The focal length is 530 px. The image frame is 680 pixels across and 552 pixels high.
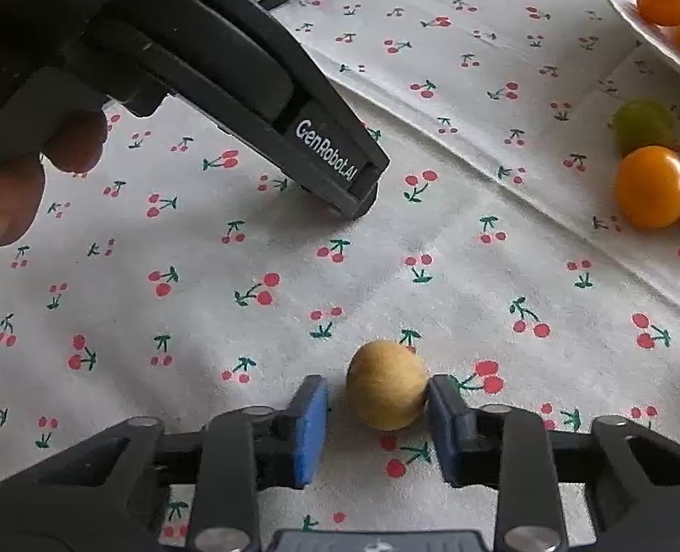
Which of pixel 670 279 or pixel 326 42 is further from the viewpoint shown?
pixel 326 42

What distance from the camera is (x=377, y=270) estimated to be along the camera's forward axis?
0.194 metres

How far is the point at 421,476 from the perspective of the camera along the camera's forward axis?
15.1 cm

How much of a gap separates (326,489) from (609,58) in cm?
26.3

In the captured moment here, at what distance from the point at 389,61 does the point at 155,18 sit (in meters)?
0.211

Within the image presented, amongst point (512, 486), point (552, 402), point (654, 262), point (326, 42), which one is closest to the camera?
point (512, 486)

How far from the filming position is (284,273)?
0.198 m

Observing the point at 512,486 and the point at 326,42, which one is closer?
the point at 512,486

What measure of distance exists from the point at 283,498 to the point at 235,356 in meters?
0.053

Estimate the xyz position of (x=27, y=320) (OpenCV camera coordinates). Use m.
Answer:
(-0.135, 0.019, 0.198)

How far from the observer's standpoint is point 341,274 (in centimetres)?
19.5

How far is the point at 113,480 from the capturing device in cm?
6.8

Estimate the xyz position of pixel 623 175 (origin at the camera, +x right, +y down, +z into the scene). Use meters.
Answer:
(0.112, -0.040, 0.184)

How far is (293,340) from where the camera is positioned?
0.597 ft

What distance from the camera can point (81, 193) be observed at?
237 mm

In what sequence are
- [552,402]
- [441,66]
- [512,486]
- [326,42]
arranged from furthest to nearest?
[326,42] → [441,66] → [552,402] → [512,486]

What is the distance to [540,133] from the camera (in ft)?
0.732

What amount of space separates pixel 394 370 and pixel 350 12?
0.252 meters

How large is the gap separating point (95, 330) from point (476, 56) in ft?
0.753

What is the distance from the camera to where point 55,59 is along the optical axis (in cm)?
8.8

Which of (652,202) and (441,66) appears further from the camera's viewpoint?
(441,66)

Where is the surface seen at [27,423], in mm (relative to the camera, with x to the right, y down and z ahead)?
(-122, 57, 172)

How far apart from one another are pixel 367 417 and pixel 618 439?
72mm
